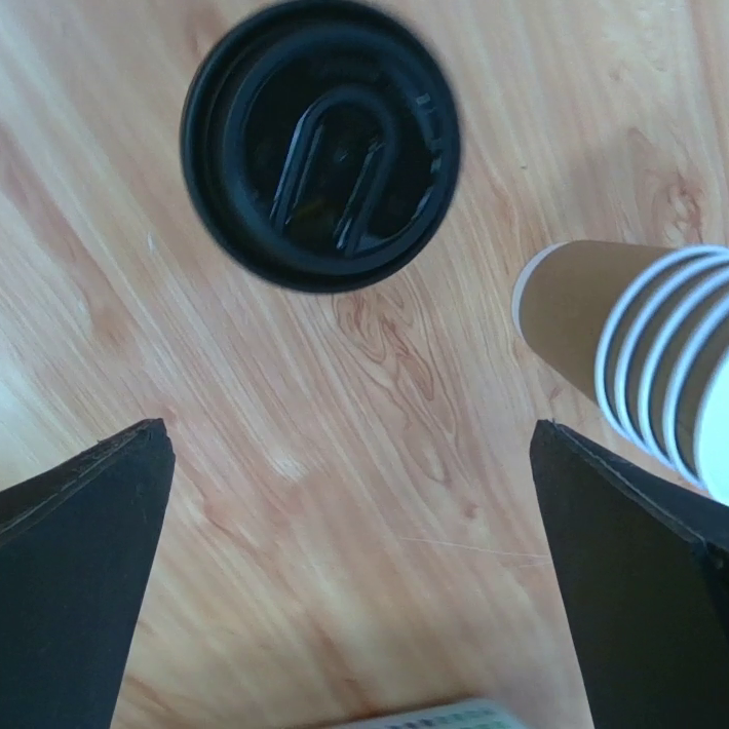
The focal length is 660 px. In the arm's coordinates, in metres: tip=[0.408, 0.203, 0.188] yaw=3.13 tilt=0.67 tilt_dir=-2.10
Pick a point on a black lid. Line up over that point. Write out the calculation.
Black lid: at (319, 124)
Spot straight below the gripper: (221, 288)
Offset right in the image: about 0.012 m
Offset up in the image: about 0.067 m
Image right, in the arm's axes = (cos(yaw), sin(yaw)) = (cos(3.13), sin(3.13)) = (-1.000, 0.012)
Image up, in the arm's axes = (-sin(yaw), cos(yaw)) = (-0.012, -1.000)
Move = offset right * image right + offset up * image up = 0.012 * (-1.000, 0.012) + 0.067 * (-0.012, -1.000) = (-0.013, -0.067) m
New position = tip + move = (0.408, 0.203) + (-0.013, -0.067) = (0.395, 0.136) m
Distance to move = sqrt((-0.013)^2 + (-0.067)^2) = 0.068 m
Already lined up (within 0.02 m)? 0.068 >= 0.02, so no
